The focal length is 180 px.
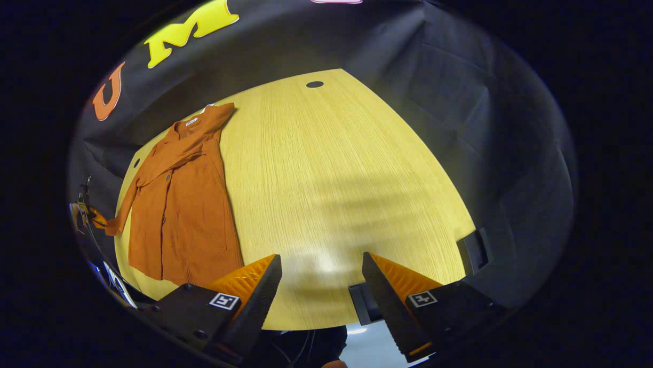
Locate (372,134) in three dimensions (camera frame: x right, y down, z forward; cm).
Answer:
(9.6, -11.5, 33.1)

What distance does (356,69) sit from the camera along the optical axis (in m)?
0.530

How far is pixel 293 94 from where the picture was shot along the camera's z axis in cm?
45.2

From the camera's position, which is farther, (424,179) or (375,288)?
(424,179)

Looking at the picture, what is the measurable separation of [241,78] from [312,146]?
47.0cm

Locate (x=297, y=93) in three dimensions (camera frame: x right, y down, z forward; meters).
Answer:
(-0.087, -0.318, 0.453)

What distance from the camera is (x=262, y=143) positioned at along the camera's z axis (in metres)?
0.346

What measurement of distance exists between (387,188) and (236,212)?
26.2cm

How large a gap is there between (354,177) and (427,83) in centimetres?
61.2

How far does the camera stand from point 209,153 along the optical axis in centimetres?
32.9

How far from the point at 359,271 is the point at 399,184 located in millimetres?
167

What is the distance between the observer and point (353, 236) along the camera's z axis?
23.2cm

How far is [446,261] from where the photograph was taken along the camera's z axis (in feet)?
0.623

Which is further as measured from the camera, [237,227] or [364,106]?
[364,106]

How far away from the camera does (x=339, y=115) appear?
1.223 ft

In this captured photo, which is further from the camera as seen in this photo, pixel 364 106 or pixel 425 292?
pixel 364 106

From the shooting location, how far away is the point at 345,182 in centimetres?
27.9
